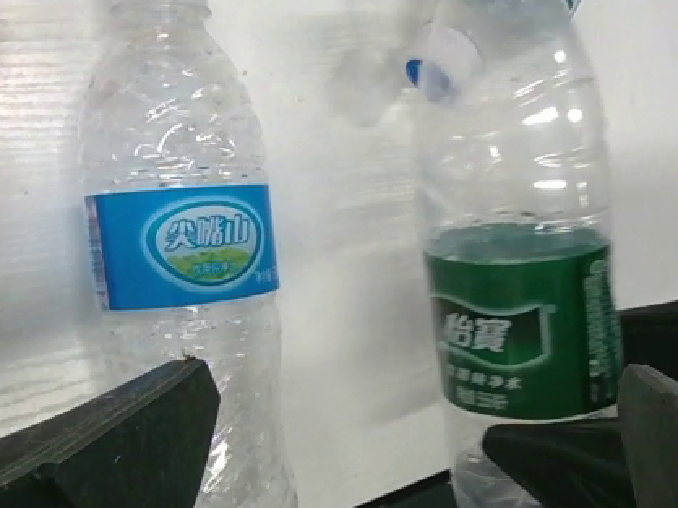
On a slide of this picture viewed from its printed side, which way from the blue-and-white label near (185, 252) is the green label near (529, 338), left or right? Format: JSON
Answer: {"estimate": "right"}
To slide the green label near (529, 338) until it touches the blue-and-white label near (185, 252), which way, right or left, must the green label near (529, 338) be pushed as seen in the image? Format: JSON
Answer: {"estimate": "left"}
